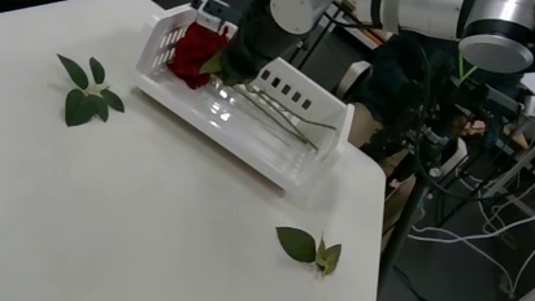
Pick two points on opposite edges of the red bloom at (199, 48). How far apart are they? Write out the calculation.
Physical span ≈ 10.1 cm
Endpoints: (184, 79), (209, 30)
Apparent span = √((209 - 184)² + (79 - 30)²) = 55 px
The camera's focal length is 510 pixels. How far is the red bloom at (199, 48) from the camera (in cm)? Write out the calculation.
Depth = focal length × physical span / apparent span = 510 × 10.1 / 55 = 93.7 cm
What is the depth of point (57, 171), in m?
0.60
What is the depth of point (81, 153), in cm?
65.4
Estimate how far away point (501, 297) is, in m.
2.97
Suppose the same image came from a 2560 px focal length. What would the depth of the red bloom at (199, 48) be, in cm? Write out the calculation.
Depth = focal length × physical span / apparent span = 2560 × 10.1 / 55 = 470.1 cm
